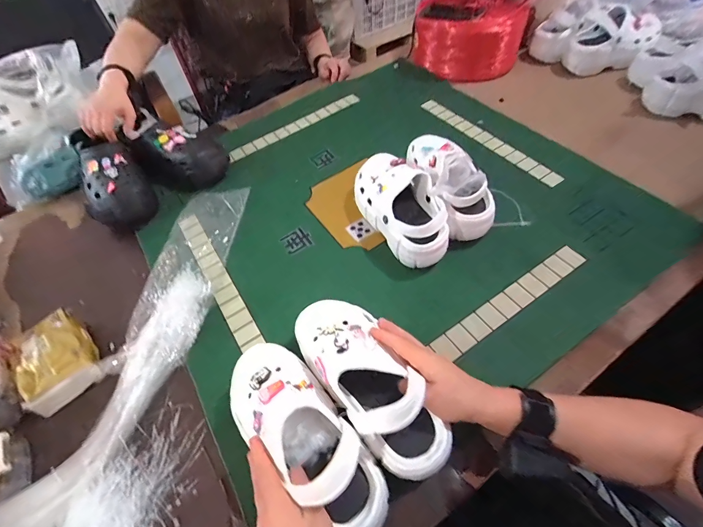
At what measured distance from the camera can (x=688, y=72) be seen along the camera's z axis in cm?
70.4

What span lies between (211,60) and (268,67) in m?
0.181

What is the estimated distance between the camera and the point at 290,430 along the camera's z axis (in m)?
0.386

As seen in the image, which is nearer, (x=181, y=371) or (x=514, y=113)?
(x=181, y=371)

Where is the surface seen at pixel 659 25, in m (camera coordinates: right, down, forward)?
(0.698, -0.539, 0.785)

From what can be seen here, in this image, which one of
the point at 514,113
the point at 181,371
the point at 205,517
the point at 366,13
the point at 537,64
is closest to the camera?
the point at 205,517

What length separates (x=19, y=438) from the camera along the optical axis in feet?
1.622

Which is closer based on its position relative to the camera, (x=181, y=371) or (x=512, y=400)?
(x=512, y=400)

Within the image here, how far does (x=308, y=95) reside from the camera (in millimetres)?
1006

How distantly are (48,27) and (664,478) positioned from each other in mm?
1636

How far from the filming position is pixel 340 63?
0.976 meters

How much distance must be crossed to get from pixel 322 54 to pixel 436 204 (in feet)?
2.594

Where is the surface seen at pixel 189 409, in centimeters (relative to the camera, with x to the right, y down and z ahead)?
(-23.6, 21.3, 50.5)

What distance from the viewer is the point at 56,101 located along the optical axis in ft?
2.716

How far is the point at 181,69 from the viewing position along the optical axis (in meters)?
1.121

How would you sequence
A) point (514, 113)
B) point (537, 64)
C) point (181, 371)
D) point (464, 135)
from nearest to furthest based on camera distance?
1. point (181, 371)
2. point (464, 135)
3. point (537, 64)
4. point (514, 113)

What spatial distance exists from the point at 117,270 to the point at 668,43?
1202mm

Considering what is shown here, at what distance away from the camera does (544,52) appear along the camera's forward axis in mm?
913

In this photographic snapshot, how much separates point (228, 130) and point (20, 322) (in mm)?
605

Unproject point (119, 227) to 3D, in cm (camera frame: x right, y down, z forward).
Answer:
(-47.1, -7.4, 70.4)

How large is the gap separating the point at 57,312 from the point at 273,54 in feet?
2.955

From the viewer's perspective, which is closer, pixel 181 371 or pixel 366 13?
pixel 181 371

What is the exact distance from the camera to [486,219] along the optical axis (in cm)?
58.1
